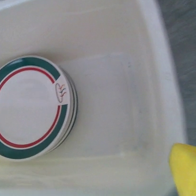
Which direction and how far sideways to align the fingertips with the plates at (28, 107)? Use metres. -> left by 0.093
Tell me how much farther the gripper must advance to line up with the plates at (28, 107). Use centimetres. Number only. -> 21.4
